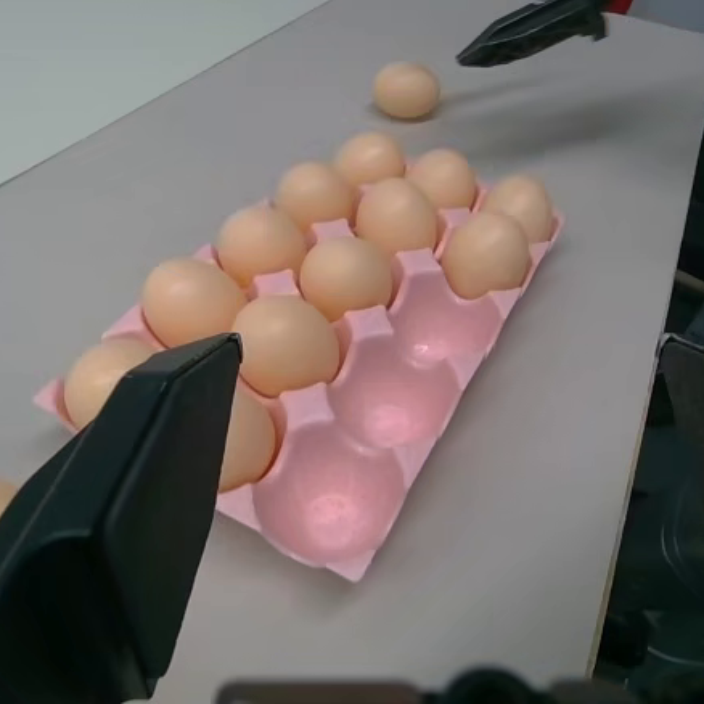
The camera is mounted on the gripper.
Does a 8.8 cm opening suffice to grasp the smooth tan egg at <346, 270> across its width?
Yes
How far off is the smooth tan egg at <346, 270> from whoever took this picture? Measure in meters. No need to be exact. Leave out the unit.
0.26
